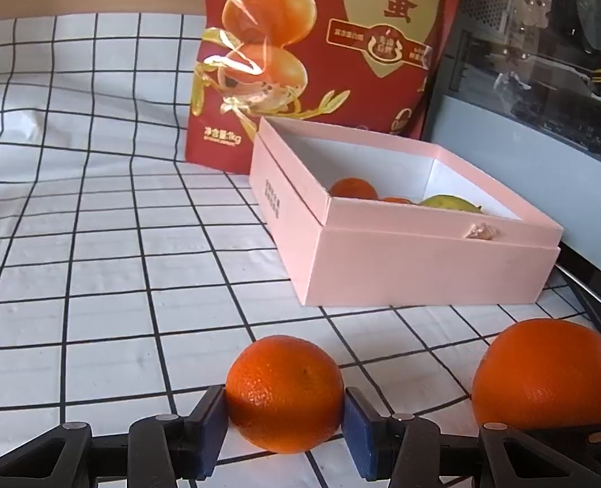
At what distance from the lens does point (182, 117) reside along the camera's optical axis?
0.45 meters

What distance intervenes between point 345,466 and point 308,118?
1.079 ft

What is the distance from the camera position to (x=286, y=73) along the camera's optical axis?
0.38 metres

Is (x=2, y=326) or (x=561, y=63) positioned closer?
(x=2, y=326)

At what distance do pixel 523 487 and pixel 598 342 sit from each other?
0.12 meters

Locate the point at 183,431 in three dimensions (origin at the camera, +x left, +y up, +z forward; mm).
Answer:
(30, -47, 97)

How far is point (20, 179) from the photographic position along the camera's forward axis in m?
0.34

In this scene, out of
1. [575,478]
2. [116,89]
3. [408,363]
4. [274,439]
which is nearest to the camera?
[575,478]

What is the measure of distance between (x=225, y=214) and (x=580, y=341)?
0.27m

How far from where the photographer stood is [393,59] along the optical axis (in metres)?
0.40

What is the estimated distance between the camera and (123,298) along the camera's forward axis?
22.0 cm

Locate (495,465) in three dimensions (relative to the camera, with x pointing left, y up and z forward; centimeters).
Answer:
(-4.1, -4.3, 7.1)

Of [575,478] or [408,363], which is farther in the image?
[408,363]

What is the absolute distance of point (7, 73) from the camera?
352mm

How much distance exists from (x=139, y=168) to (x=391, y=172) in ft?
0.85

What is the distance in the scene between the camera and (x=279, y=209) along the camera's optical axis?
296mm

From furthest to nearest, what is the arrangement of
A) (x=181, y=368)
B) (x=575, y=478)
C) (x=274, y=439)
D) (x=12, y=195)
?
(x=12, y=195), (x=181, y=368), (x=274, y=439), (x=575, y=478)

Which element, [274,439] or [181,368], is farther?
[181,368]

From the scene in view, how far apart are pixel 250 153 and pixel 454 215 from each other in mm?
236

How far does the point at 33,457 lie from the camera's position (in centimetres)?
6.8

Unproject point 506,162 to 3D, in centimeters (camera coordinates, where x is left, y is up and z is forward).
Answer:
(-21.0, 8.8, 39.2)

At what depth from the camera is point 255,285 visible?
25.5 centimetres

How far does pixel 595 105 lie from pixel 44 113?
0.55 meters
